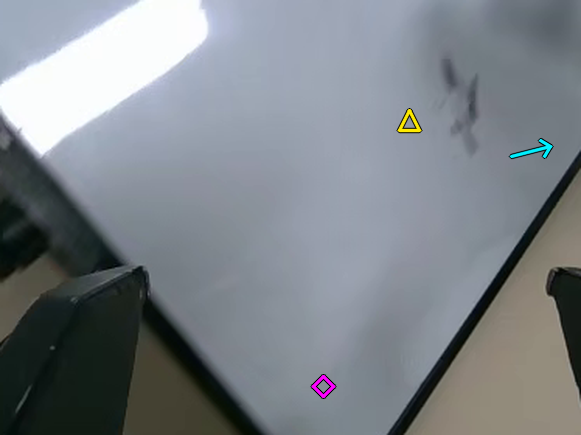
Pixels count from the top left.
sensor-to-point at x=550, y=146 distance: 23.6 centimetres
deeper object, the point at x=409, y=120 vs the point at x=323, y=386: the point at x=409, y=120
